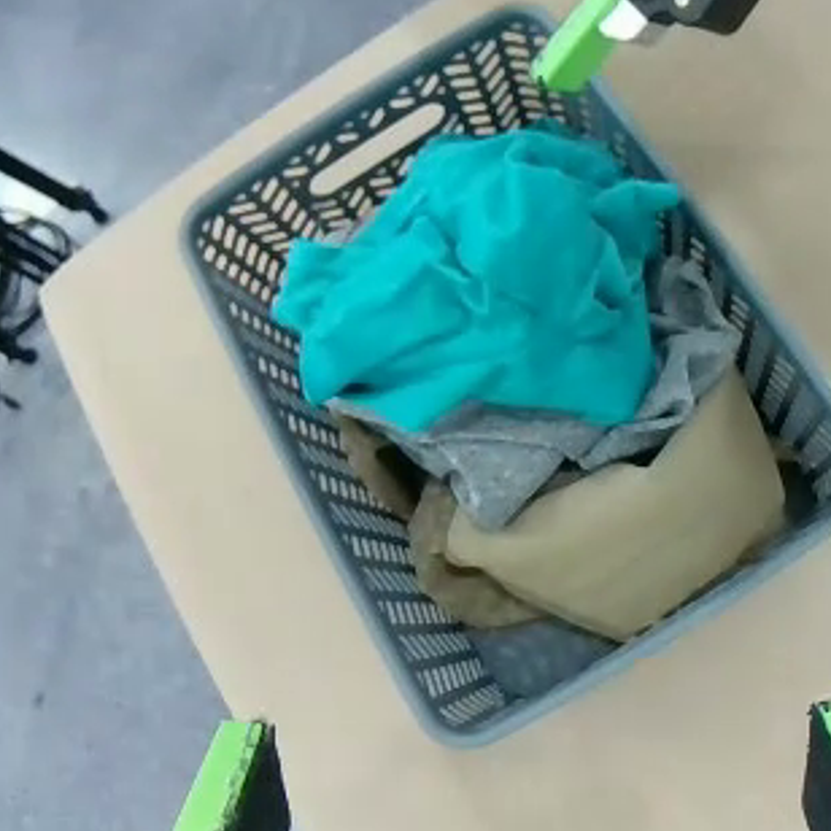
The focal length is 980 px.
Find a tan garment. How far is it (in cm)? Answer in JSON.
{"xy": [616, 546], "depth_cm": 41.8}
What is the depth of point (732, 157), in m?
0.566
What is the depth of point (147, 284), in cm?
62.5
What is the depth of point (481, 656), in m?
0.515
